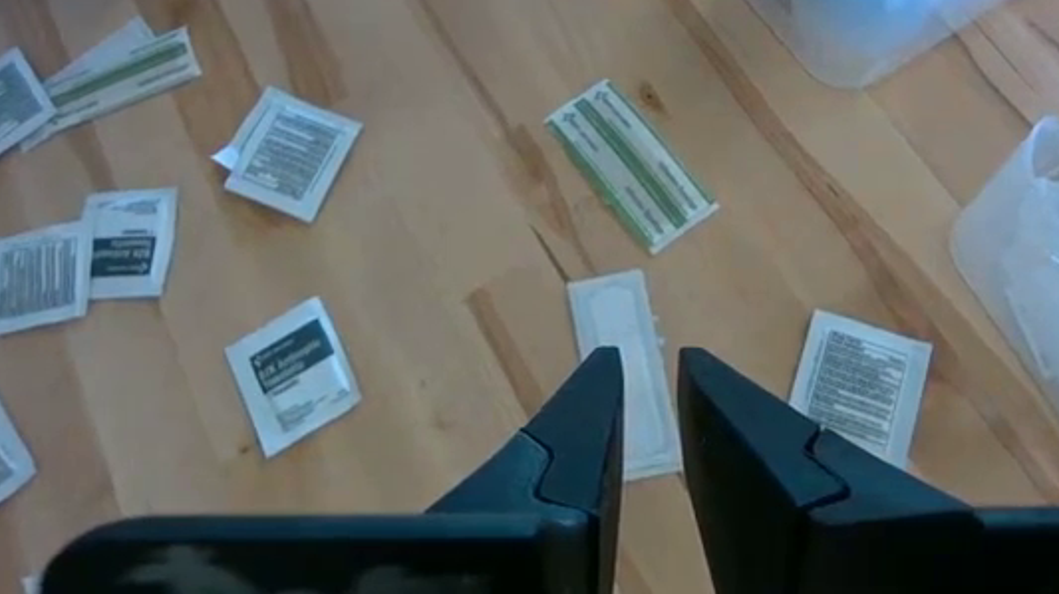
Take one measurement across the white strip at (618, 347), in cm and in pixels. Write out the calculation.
Physical size ~ 8.9 cm
Opposite edges: (603, 276), (647, 476)
Apparent size = sqrt((647 - 603)**2 + (476 - 276)**2) = 205 px
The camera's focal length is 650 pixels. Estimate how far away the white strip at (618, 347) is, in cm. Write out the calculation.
Depth = focal length * physical size / apparent size = 650 * 8.9 / 205 = 28.2 cm
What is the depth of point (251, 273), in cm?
31.0
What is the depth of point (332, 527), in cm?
3.4
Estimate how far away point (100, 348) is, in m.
0.30
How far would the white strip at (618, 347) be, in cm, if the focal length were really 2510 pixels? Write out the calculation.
Depth = focal length * physical size / apparent size = 2510 * 8.9 / 205 = 109.0 cm
